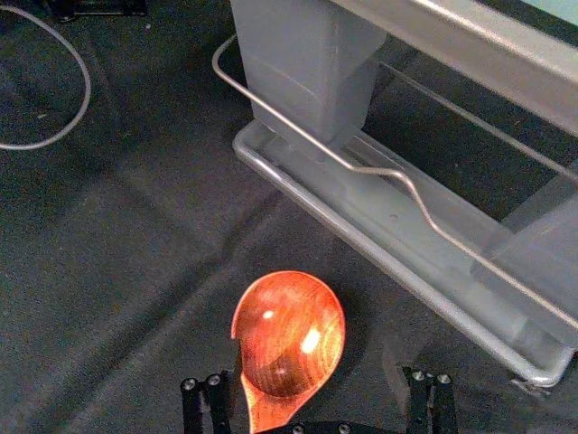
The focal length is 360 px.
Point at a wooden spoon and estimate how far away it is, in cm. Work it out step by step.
Pixel: (287, 320)
Edge pixels: (276, 272), (303, 404)
Apparent size = √((303 - 276)² + (404 - 272)²) = 135 px
Real size ≈ 7.0 cm
Depth = focal length · real size / apparent size = 360 · 7.0 / 135 = 18.7 cm
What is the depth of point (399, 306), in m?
0.219
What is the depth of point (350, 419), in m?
0.200
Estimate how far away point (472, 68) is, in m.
0.087
